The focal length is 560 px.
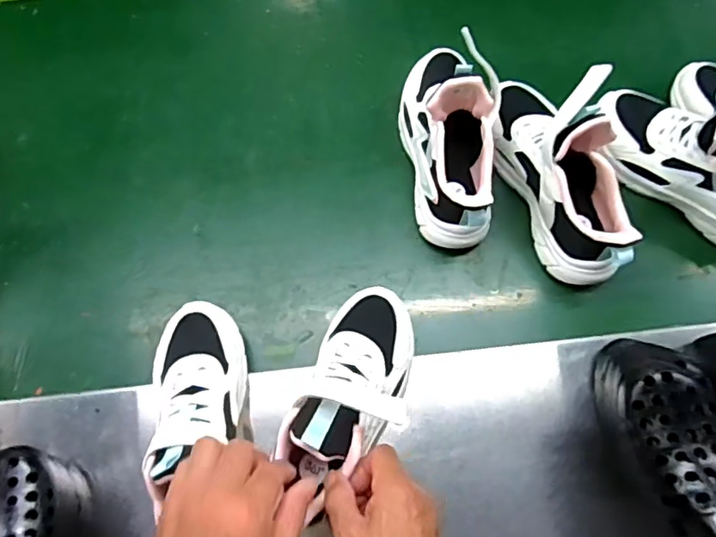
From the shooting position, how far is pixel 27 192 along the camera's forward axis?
657 millimetres

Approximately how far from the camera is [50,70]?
71.6 centimetres

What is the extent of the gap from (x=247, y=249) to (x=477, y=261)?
26.2 cm

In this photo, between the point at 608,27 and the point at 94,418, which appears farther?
the point at 608,27

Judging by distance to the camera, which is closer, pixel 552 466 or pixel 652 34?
pixel 552 466

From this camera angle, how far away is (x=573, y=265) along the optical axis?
607 mm

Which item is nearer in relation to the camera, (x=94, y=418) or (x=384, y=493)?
(x=384, y=493)

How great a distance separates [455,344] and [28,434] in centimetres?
44.4

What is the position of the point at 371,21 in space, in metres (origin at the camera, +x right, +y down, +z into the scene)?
(0.018, -0.335, 0.724)

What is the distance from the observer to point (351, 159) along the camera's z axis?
0.676 metres

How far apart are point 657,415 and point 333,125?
45.6 centimetres

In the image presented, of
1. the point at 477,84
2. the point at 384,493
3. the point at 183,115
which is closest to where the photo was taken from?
the point at 384,493

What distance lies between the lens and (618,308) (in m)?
0.700

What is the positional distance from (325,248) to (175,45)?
35.4cm

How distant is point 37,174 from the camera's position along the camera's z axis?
0.662 m

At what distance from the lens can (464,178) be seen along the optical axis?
2.143 ft

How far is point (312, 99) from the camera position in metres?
0.703

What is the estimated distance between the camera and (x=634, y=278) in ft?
2.275

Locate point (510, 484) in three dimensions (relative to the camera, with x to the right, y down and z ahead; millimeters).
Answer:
(139, 196, 559)

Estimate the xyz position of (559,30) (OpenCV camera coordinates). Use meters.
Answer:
(0.272, -0.327, 0.754)

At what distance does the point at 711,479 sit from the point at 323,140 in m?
0.493

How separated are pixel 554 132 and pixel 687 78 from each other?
234 millimetres

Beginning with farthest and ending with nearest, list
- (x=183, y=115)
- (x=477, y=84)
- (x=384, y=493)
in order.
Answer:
(x=183, y=115) → (x=477, y=84) → (x=384, y=493)
